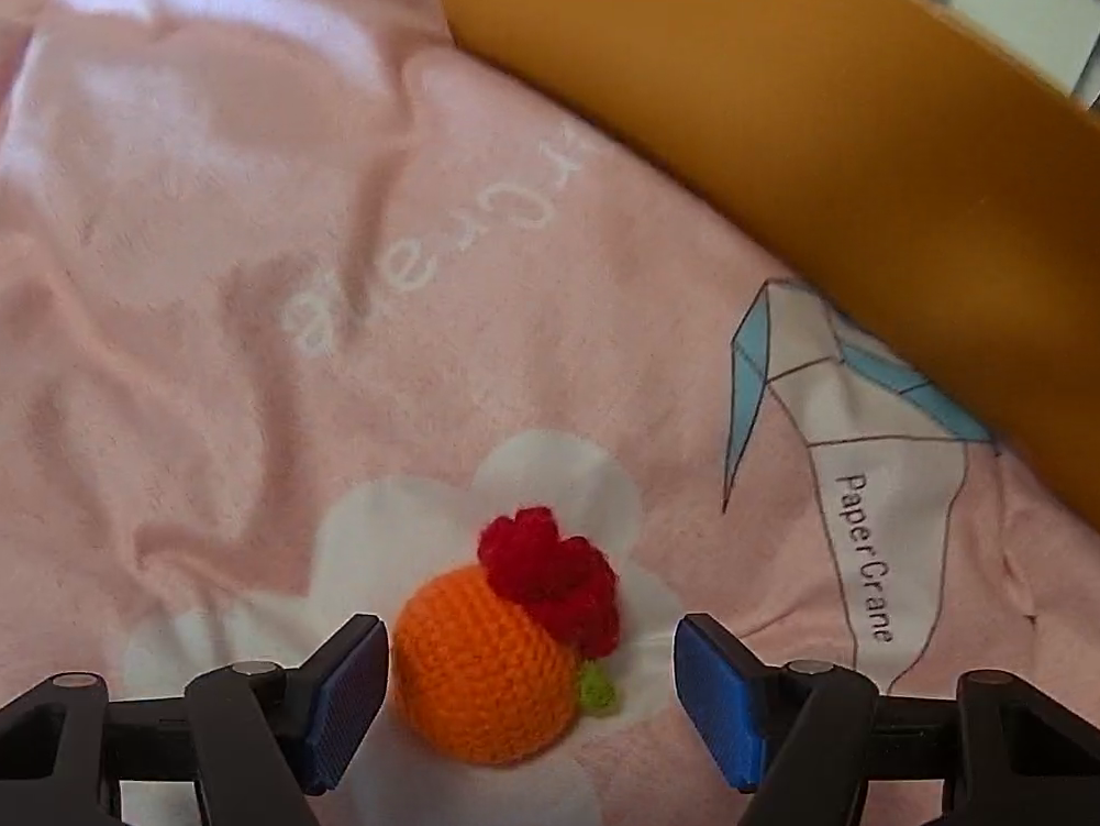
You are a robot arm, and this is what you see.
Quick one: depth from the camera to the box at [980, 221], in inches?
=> about 6.1in
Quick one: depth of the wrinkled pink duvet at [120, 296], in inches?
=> about 7.9in
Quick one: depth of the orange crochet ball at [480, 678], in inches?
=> about 6.2in
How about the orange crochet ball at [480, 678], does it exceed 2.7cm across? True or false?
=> true
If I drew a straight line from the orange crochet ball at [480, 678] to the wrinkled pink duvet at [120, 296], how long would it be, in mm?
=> about 139mm
